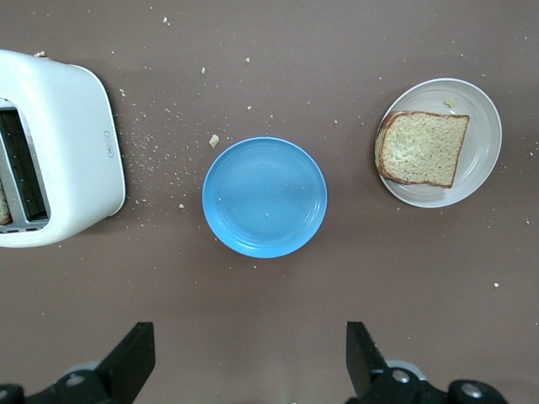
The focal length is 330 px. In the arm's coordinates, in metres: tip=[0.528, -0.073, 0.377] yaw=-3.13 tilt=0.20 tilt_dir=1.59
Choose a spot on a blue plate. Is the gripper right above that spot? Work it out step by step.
Blue plate: at (264, 193)
Spot straight below the gripper: (265, 178)
Offset right in the image ≈ -0.001 m
Offset up in the image ≈ -0.025 m
Image right, in the arm's axes = (cos(yaw), sin(yaw)) = (cos(-3.13), sin(-3.13)) = (-1.000, -0.012)
Image up, in the arm's axes = (-sin(yaw), cos(yaw)) = (0.012, -1.000)
Move = offset right * image right + offset up * image up = -0.001 * (-1.000, -0.012) + (-0.025) * (0.012, -1.000) = (0.001, 0.025) m
Goal = tip + move = (0.528, -0.073) + (0.001, 0.025) = (0.529, -0.048) m
Distance to move = sqrt(0.001^2 + 0.025^2) = 0.025 m
Lined up (within 0.02 m)? 0.025 >= 0.02, so no
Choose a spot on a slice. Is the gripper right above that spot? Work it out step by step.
Slice: at (418, 146)
Spot straight below the gripper: (265, 178)
Offset right in the image ≈ 0.231 m
Offset up in the image ≈ 0.049 m
Image right, in the arm's axes = (cos(yaw), sin(yaw)) = (cos(-3.13), sin(-3.13)) = (-1.000, -0.012)
Image up, in the arm's axes = (-sin(yaw), cos(yaw)) = (0.012, -1.000)
Move = offset right * image right + offset up * image up = 0.231 * (-1.000, -0.012) + 0.049 * (0.012, -1.000) = (-0.230, -0.052) m
Goal = tip + move = (0.528, -0.073) + (-0.230, -0.052) = (0.298, -0.125) m
Distance to move = sqrt((-0.230)^2 + (-0.052)^2) = 0.236 m
Lined up (within 0.02 m)? 0.236 >= 0.02, so no
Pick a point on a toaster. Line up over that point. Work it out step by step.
Toaster: at (62, 178)
Spot straight below the gripper: (265, 178)
Offset right in the image ≈ -0.230 m
Offset up in the image ≈ 0.035 m
Image right, in the arm's axes = (cos(yaw), sin(yaw)) = (cos(-3.13), sin(-3.13)) = (-1.000, -0.012)
Image up, in the arm's axes = (-sin(yaw), cos(yaw)) = (0.012, -1.000)
Move = offset right * image right + offset up * image up = -0.230 * (-1.000, -0.012) + 0.035 * (0.012, -1.000) = (0.230, -0.032) m
Goal = tip + move = (0.528, -0.073) + (0.230, -0.032) = (0.758, -0.105) m
Distance to move = sqrt(0.230^2 + (-0.032)^2) = 0.232 m
Lined up already (within 0.02 m)? 0.232 >= 0.02, so no
